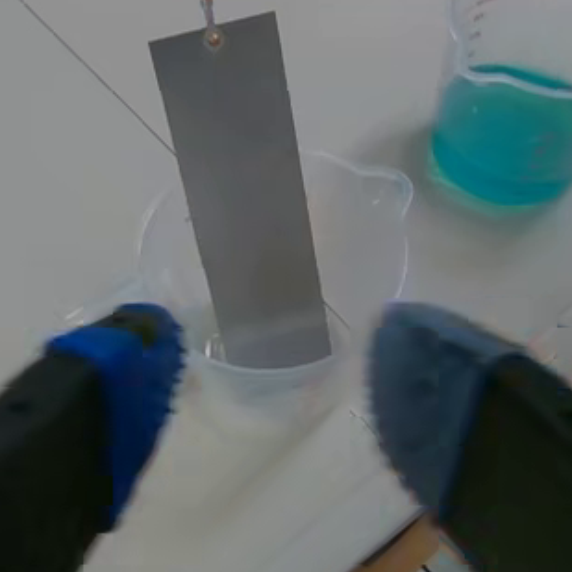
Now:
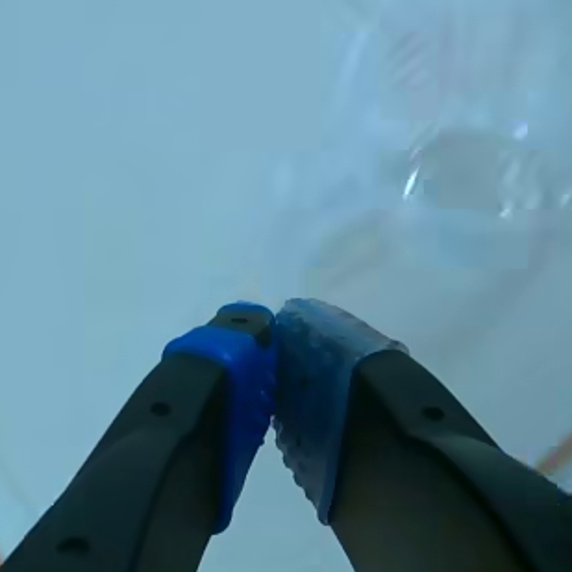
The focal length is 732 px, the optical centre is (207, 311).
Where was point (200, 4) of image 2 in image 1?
[51, 153]
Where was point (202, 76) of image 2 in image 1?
[44, 219]
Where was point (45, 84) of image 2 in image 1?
out of view
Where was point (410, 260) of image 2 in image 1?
[213, 403]
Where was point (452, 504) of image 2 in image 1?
on the gripper
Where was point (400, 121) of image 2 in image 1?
hidden
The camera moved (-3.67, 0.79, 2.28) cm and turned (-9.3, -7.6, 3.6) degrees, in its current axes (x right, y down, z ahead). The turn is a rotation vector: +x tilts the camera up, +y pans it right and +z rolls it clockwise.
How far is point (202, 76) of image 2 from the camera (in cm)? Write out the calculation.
In image 1: (44, 219)
Lens distortion: small
With the camera's turn undone = (44, 219) rotated by (9.3, 7.6, -3.6) degrees = (131, 106)
Parallax in x = 131 - 202 = -71 px
Pixels from centre = 131 - 207 = -76 px
Depth = (focal length * move right - pixels from centre * move ahead) / parallax = (732 * (-3.67) - (-76) * 2.28) / (-71) = (-2686.44 - (-173.28)) / (-71) = -2513.16 / (-71) = 35.4 cm
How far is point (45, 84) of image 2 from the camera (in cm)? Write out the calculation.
In image 1: out of view, so can't triangulate
Depth ~ 36.2 cm
